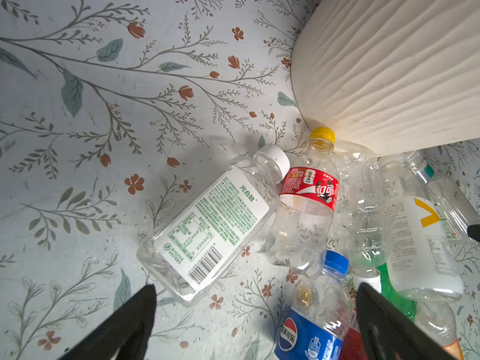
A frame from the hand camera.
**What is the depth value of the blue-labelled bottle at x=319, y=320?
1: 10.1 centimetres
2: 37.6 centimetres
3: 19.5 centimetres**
3

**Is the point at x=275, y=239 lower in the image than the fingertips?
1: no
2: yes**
1

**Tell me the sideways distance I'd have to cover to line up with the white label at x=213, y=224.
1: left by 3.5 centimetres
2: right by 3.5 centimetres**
1

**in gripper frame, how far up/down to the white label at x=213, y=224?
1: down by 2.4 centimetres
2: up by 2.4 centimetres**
1

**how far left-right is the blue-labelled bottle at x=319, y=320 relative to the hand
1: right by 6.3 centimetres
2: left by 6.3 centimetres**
1

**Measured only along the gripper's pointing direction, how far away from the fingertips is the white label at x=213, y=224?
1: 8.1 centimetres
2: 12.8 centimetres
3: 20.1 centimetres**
1

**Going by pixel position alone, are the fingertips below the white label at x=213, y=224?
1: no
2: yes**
2

